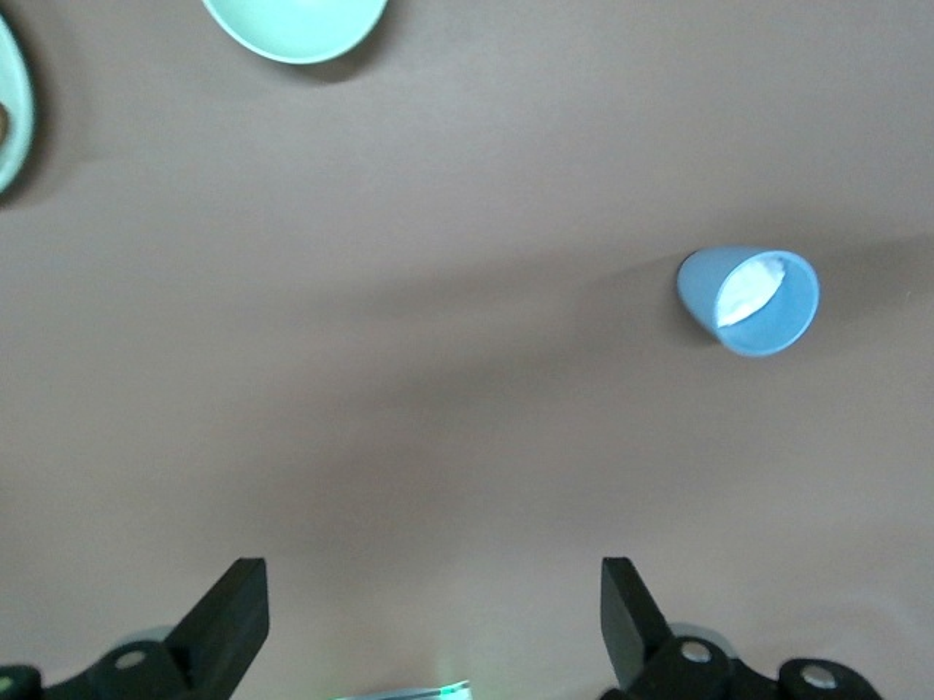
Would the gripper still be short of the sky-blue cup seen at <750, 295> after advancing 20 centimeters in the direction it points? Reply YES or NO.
YES
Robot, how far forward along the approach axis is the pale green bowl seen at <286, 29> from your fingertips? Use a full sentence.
The gripper's remaining advance to be level with the pale green bowl seen at <286, 29> is 27.0 centimeters.
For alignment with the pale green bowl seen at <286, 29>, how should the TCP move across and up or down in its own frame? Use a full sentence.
Aligning the claw with the pale green bowl seen at <286, 29> in the gripper's frame takes 12.5 centimeters to the left and 27.8 centimeters up.
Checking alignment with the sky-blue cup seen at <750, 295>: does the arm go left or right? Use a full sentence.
With the gripper as reference, the sky-blue cup seen at <750, 295> sits to the right.
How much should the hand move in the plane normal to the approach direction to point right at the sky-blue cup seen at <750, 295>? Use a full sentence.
Aligning the claw with the sky-blue cup seen at <750, 295> in the end effector's frame takes 24.9 centimeters to the right and 8.6 centimeters up.
